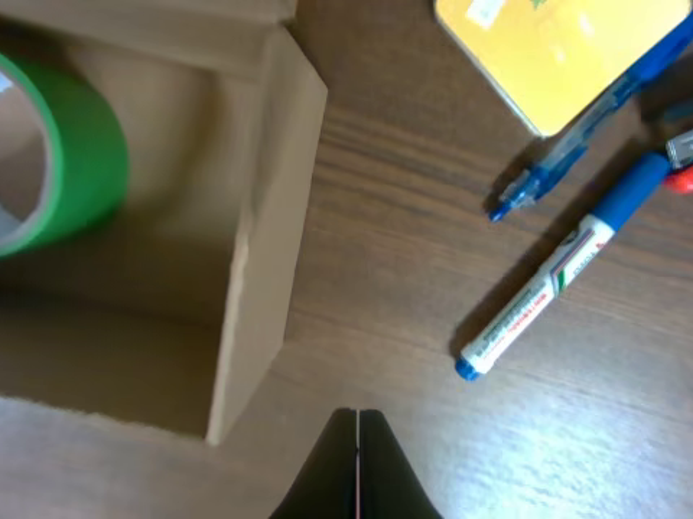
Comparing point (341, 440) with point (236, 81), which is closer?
point (341, 440)

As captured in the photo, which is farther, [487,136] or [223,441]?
[223,441]

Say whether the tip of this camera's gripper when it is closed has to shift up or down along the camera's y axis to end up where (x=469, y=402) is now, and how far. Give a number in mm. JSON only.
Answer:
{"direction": "down", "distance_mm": 43}

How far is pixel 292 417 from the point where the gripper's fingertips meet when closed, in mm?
179

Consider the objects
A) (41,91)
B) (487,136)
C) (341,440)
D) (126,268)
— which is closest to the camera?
(341,440)

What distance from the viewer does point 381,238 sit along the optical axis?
0.240 meters

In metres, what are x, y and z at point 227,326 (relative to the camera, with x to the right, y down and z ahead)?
(-0.038, 0.021, 0.151)

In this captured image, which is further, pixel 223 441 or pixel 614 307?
pixel 223 441

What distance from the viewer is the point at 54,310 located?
24.3 cm

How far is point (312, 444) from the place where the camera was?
26.5 cm

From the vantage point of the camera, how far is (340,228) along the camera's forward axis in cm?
24.1

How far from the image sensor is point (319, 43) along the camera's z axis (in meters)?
0.225

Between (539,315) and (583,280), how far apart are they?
0.093 feet

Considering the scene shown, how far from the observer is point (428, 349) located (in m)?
0.248

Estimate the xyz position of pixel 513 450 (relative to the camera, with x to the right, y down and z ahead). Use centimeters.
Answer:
(9.2, 10.5, 25.4)

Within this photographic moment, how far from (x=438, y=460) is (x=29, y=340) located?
21.0cm

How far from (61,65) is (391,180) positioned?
0.177m

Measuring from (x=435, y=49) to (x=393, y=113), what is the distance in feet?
0.115

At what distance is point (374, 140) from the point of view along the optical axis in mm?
231

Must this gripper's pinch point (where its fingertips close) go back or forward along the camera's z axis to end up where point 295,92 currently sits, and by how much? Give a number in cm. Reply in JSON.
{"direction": "forward", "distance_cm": 7.1}

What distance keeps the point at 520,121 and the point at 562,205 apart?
4.6cm

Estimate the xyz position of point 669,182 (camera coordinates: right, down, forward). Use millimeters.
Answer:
(149, -36, 210)

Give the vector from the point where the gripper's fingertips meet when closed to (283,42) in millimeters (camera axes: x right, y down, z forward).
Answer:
(-21, -99, 45)

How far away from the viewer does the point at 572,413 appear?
0.247 m

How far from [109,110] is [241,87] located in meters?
0.068

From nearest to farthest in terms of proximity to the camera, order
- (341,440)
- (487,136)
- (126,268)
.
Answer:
(341,440) < (487,136) < (126,268)

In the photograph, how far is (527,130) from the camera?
22.3cm
